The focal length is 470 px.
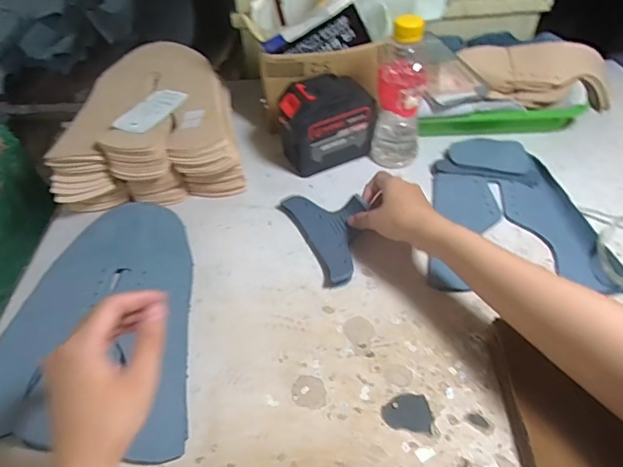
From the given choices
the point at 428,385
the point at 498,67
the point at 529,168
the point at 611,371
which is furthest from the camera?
the point at 498,67

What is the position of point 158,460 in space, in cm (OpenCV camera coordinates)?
(-13.0, 19.4, 39.4)

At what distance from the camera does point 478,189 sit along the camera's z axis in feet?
1.958

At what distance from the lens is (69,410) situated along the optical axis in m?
0.278

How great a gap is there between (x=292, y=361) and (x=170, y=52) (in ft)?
1.579

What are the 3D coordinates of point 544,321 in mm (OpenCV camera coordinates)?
(176, 67, 369)

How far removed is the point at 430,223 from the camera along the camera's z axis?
17.49 inches

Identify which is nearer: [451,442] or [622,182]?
[451,442]

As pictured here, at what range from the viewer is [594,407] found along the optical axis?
0.364 metres

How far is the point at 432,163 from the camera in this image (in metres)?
0.634

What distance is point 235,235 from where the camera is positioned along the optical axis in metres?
0.567

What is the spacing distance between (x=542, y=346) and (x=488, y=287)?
5.9 cm

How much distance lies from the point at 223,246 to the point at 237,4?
39.5 cm

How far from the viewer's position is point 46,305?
49.7 centimetres

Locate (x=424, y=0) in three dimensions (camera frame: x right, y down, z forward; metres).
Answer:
(0.145, -0.301, 0.617)

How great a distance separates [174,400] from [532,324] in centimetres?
31.4

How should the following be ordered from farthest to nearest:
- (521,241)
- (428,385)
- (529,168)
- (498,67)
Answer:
(498,67) → (529,168) → (521,241) → (428,385)

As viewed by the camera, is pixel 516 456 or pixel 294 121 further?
pixel 294 121

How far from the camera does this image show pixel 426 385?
17.14 inches

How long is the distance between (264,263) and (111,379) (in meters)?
0.260

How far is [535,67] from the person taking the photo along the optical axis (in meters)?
0.675

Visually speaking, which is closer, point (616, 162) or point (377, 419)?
point (377, 419)

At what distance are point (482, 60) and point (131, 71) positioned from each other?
498 millimetres
